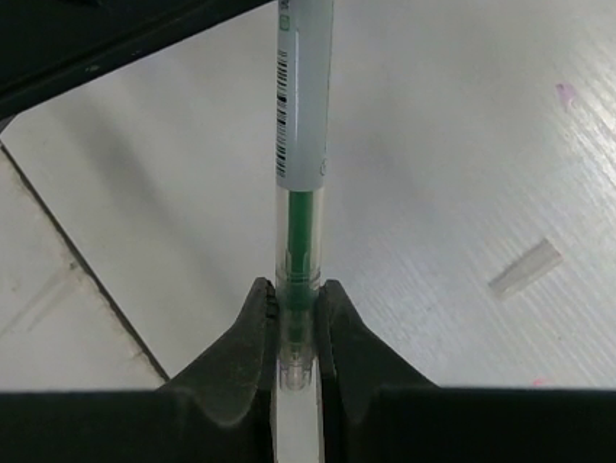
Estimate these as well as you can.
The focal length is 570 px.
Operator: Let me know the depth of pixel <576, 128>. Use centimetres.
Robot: 22.9 cm
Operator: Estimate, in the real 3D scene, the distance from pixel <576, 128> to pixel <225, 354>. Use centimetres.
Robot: 19.3 cm
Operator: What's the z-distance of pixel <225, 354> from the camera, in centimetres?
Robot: 9.4 cm
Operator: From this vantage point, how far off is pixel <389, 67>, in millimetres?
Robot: 250 mm
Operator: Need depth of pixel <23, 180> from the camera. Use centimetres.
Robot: 34.4 cm
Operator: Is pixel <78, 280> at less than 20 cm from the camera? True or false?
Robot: false
